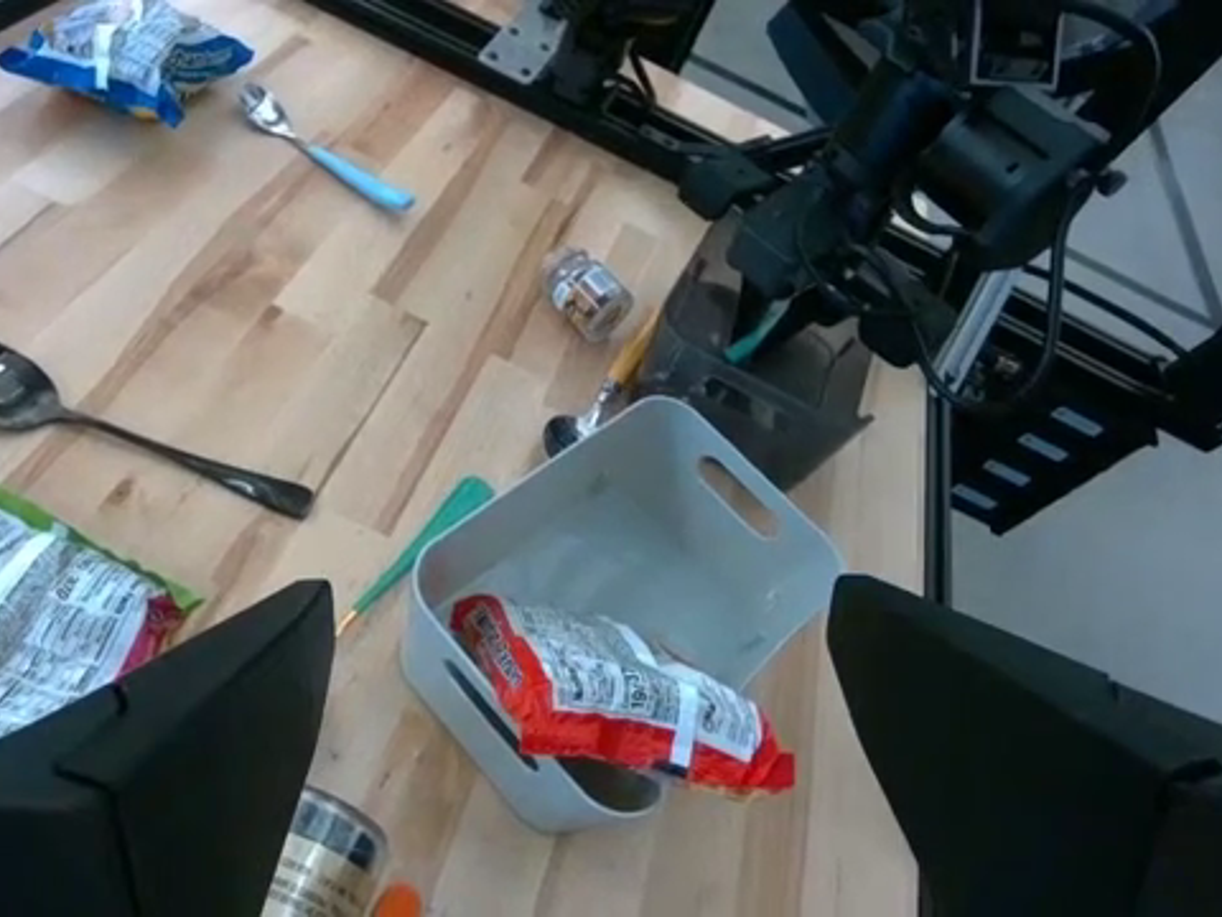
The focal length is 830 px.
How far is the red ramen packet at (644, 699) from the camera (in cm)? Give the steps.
True span ≈ 11.4 cm
Edge pixels: (481, 669), (766, 723)
Span in the image = sqrt((766 - 481)^2 + (723 - 669)^2) = 290 px
Distance = focal length * true span / span in the image = 830 * 11.4 / 290 = 32.6 cm
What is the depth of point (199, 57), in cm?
54.7
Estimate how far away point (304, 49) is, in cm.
65.5
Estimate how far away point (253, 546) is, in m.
0.409
